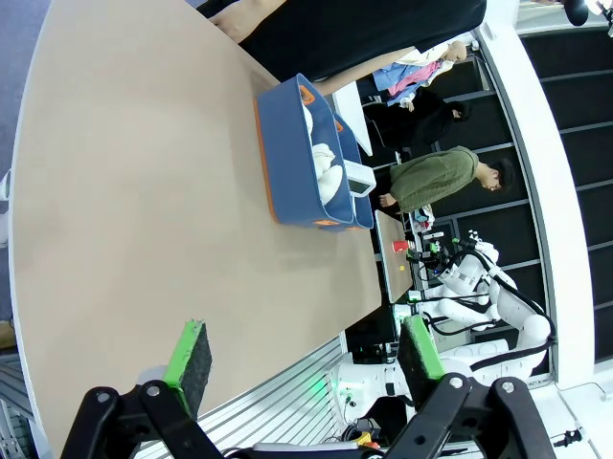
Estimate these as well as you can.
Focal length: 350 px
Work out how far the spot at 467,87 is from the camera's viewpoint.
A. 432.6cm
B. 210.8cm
A. 432.6cm
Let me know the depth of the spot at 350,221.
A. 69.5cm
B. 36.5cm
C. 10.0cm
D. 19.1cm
A. 69.5cm
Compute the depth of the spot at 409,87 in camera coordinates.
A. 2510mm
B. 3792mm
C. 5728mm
A. 2510mm
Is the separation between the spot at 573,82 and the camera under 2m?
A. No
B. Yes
A. No
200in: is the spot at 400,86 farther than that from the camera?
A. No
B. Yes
A. No
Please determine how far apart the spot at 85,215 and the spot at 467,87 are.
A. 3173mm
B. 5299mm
B. 5299mm
